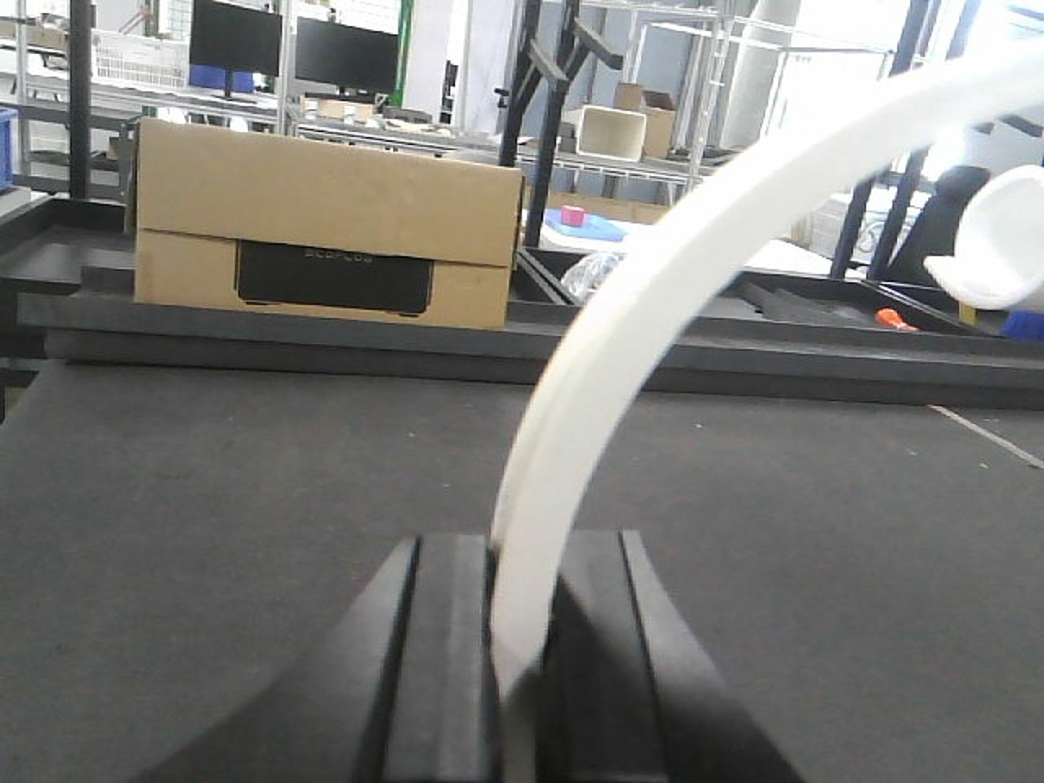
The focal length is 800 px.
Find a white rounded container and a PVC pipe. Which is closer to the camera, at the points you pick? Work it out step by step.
White rounded container: pixel (1012, 238), depth ≈ 200.9 cm
PVC pipe: pixel (653, 276), depth ≈ 8.9 cm
Depths: 8.9 < 200.9
Closer to the camera: PVC pipe
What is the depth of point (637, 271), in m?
0.091
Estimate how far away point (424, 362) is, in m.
1.068
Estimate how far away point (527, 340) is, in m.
1.078
